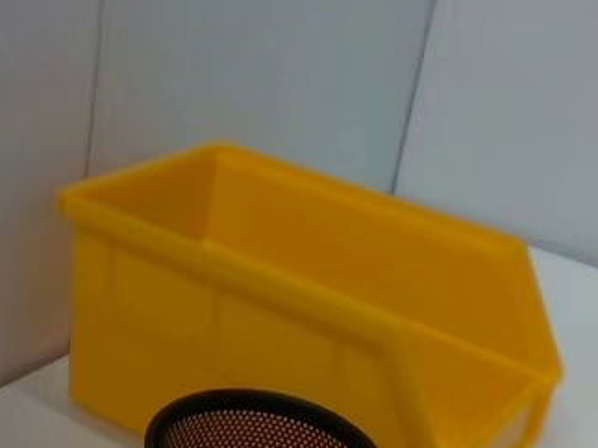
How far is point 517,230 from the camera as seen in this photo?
0.924 metres

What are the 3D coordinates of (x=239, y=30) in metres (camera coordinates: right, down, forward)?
(-0.035, -0.116, 0.676)

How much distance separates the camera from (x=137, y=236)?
1.666 feet

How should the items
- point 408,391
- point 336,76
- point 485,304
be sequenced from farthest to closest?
1. point 336,76
2. point 485,304
3. point 408,391

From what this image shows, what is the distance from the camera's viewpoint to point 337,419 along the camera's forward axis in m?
0.409

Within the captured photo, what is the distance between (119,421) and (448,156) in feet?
1.475

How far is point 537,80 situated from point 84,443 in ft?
1.603

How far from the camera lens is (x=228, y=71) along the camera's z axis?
68.0cm

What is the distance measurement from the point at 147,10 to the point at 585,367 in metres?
0.350

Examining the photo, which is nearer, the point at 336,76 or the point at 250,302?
the point at 250,302

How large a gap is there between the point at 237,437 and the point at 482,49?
54.9cm

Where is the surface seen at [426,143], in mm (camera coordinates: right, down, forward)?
(103, -66, 939)

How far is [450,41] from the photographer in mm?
906

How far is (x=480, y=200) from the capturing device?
0.931 m

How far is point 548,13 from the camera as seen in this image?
0.866m

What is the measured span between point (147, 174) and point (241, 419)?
198mm

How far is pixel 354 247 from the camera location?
596 mm

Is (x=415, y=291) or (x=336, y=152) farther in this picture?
(x=336, y=152)

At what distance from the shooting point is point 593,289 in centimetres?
84.1

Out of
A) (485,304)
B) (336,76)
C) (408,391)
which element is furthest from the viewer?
(336,76)

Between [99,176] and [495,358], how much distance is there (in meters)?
0.216

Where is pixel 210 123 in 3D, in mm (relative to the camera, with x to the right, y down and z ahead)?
(-53, -61, 680)
